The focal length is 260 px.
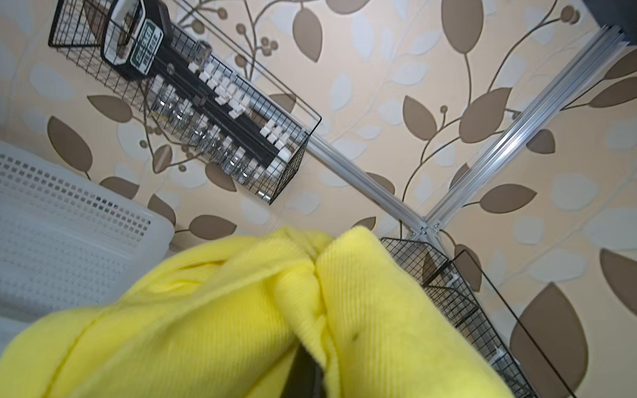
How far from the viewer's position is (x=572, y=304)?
1.119 feet

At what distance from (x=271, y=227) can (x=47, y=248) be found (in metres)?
0.391

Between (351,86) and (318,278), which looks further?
(351,86)

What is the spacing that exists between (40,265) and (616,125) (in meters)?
0.963

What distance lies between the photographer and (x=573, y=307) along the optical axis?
0.338 meters

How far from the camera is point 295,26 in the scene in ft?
1.613

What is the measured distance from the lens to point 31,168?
0.489 m

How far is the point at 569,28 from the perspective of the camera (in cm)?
47.1

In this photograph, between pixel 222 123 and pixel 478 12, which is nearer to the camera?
pixel 222 123

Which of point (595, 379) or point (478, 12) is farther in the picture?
point (478, 12)

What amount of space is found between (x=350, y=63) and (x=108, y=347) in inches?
21.08

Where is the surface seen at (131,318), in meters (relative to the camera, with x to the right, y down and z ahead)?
(-0.062, 0.037, 0.095)

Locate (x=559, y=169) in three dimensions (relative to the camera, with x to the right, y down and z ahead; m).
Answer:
(0.442, -0.050, 0.450)

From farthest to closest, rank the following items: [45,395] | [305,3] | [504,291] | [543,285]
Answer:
[305,3] > [504,291] > [543,285] > [45,395]

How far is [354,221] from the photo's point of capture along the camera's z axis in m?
0.668

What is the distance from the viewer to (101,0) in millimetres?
455

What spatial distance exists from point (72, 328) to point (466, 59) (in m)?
0.639

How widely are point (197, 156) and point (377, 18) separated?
0.462 metres

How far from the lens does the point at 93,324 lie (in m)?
0.097

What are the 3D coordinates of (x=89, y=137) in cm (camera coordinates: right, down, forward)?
(-48.4, -12.3, 59.4)

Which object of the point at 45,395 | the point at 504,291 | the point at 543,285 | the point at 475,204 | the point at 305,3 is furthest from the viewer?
the point at 475,204

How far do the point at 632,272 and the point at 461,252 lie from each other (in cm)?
24.6

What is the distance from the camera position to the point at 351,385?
0.067 metres
